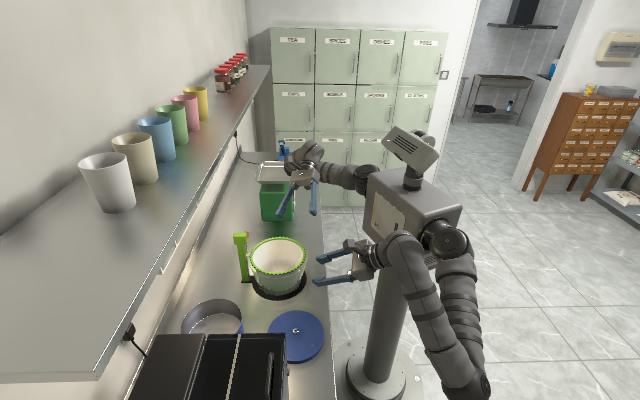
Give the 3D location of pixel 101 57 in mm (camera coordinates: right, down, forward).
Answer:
(-546, -356, 778)

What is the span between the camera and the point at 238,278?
131.6 cm

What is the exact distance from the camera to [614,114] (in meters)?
3.021

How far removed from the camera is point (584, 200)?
3.561 metres

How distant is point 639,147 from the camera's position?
344.1 centimetres

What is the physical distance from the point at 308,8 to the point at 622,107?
310.2 cm

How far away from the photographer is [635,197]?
3.286 metres

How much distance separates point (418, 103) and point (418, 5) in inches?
32.51

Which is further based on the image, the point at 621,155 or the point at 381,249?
the point at 621,155

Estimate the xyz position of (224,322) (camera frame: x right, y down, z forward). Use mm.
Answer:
(-346, 444, 1129)

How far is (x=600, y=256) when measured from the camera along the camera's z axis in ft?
9.102

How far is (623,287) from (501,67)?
460.7 cm

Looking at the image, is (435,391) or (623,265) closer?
(435,391)

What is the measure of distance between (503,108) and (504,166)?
2435mm

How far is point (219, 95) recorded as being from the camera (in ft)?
4.364

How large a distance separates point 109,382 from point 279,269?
2.212 ft

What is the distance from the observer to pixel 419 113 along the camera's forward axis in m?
2.842

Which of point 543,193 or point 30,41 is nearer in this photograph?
point 30,41

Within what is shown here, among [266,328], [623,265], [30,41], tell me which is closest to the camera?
[30,41]

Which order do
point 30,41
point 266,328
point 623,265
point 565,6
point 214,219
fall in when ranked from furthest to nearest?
point 565,6 → point 623,265 → point 214,219 → point 266,328 → point 30,41

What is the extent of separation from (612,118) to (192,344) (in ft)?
13.313

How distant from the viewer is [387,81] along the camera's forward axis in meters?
2.682

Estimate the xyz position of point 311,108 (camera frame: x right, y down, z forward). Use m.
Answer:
(-0.076, -0.816, 2.778)
